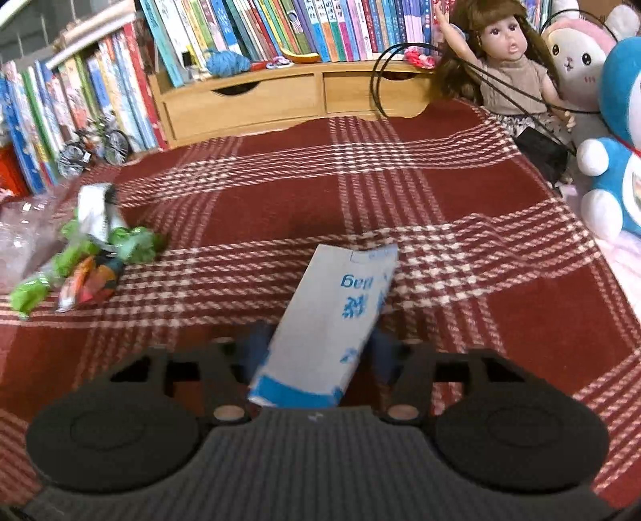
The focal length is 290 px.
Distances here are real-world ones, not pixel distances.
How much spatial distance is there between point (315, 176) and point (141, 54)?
352mm

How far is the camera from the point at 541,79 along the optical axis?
10.15 inches

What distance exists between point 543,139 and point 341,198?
10.55 inches

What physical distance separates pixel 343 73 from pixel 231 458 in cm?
45.9

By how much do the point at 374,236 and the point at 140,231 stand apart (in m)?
0.179

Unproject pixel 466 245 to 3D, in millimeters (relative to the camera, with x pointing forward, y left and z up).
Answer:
(204, -112, 7)

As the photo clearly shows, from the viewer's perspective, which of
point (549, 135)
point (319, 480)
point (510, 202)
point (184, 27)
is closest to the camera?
point (319, 480)

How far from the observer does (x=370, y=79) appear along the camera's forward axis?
0.386 m

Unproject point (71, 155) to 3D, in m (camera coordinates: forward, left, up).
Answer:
(0.391, 0.456, 0.186)

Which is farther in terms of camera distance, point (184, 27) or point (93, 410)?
point (184, 27)

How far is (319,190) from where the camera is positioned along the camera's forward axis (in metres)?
0.270

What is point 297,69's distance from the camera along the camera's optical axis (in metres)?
0.369

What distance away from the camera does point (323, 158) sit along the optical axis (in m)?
0.313

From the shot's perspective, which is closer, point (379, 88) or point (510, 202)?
point (510, 202)

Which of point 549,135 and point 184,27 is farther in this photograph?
point 184,27

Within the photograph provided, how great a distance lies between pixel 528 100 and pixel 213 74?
0.454 meters

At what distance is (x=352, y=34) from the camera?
0.352m

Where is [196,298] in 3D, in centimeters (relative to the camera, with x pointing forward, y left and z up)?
(19.1, 8.2, -2.9)

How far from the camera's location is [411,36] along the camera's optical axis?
0.366 meters

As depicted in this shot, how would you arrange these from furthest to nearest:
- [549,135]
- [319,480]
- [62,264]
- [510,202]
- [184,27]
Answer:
1. [184,27]
2. [549,135]
3. [510,202]
4. [62,264]
5. [319,480]

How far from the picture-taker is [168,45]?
34.3 centimetres

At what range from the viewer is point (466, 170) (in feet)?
0.894

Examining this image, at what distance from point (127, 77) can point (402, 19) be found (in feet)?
1.482
